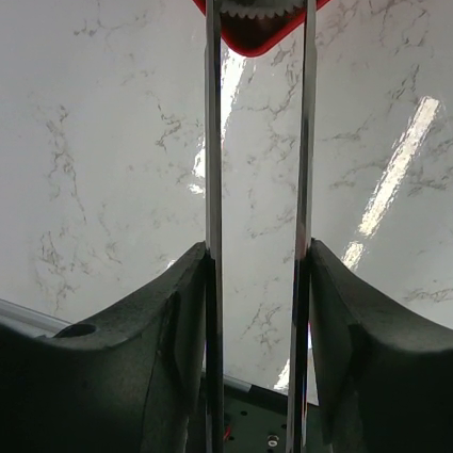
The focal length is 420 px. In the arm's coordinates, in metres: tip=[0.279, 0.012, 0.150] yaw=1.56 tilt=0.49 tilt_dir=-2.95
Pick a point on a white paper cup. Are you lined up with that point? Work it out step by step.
White paper cup: pixel (235, 7)
Where the gripper would land: (282, 144)
Offset right in the image: about -0.016 m
Offset up in the image: about 0.081 m
Image right, in the arm's axes = (cos(yaw), sin(yaw)) = (cos(1.56), sin(1.56)) = (0.011, 1.000)
Image up, in the arm's axes = (-sin(yaw), cos(yaw)) = (-1.000, 0.011)
Move = offset right * image right + offset up * image up = -0.016 * (0.011, 1.000) + 0.081 * (-1.000, 0.011) = (-0.081, -0.015) m
Goal = tip + move = (0.279, 0.012) + (-0.081, -0.015) = (0.198, -0.003) m
Length of the move = sqrt((-0.081)^2 + (-0.015)^2) = 0.082 m
Lined up (within 0.02 m)? 0.082 >= 0.02, so no
